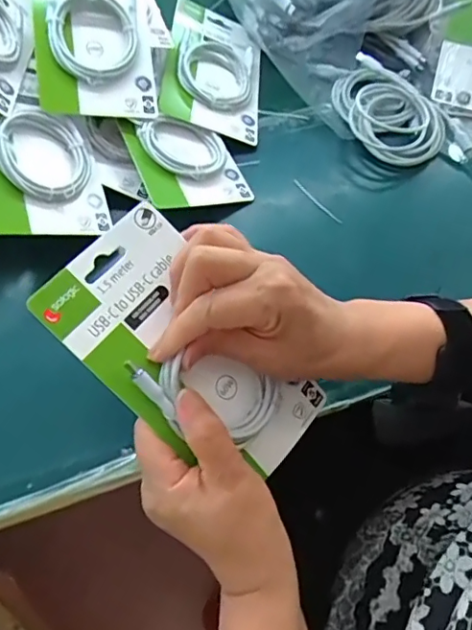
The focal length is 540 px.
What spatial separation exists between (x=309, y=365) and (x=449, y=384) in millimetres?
100

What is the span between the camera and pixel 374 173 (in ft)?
1.744

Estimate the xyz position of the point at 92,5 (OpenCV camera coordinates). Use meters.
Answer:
(-0.126, -0.271, 0.468)

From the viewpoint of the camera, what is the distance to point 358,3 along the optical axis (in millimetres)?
546

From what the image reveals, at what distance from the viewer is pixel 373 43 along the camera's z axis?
2.045 feet

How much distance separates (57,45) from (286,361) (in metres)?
0.347

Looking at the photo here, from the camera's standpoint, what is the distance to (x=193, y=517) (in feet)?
0.974

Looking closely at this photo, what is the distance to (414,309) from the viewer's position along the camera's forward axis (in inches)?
13.73

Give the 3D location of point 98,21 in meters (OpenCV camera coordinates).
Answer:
(-0.123, -0.261, 0.476)

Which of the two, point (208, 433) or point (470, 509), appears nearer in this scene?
point (208, 433)

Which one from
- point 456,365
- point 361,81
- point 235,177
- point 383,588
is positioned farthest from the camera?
point 361,81

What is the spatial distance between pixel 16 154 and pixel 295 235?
0.266 m

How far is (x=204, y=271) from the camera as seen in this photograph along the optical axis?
299 mm

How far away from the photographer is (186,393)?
0.996ft

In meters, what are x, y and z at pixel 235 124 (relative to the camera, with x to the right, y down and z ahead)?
(0.000, -0.188, 0.529)

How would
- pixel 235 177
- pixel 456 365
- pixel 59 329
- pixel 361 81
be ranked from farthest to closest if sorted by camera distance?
pixel 361 81 → pixel 235 177 → pixel 456 365 → pixel 59 329

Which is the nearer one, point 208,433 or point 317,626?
point 208,433

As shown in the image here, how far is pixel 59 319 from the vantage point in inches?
11.84

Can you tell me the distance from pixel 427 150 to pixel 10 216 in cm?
38.4

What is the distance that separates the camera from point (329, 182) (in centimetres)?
52.8

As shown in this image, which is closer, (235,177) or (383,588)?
(383,588)

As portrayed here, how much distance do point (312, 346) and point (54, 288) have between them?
150mm

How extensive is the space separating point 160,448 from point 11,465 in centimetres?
18.0
